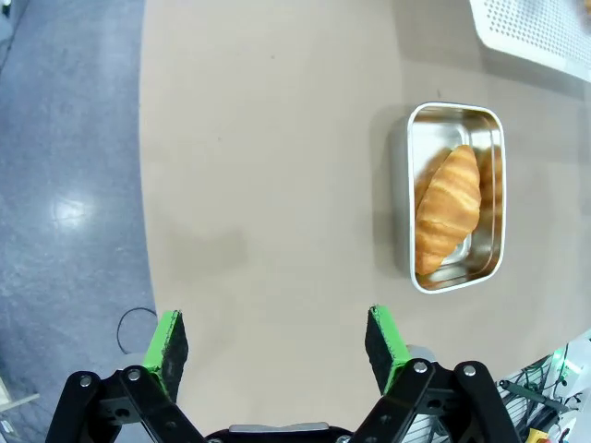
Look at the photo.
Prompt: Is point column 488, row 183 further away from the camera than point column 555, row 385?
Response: No.

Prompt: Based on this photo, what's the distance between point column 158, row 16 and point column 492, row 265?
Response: 45.0 cm.

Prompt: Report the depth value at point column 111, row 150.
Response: 108.7 cm.

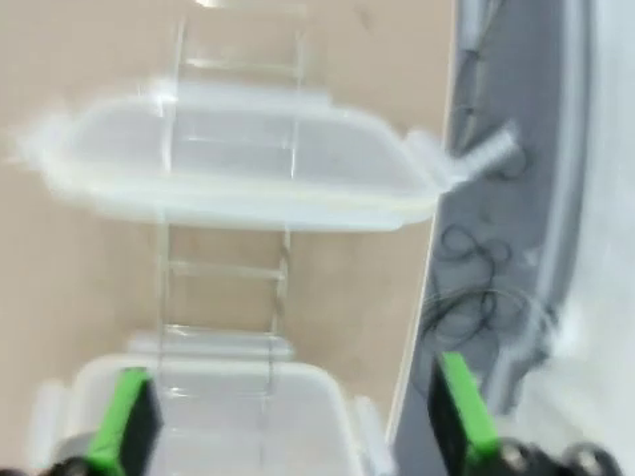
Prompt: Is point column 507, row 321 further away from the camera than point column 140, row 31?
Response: Yes.

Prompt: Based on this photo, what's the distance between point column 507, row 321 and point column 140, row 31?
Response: 167.2 cm.

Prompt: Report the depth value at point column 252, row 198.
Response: 21.5 cm.

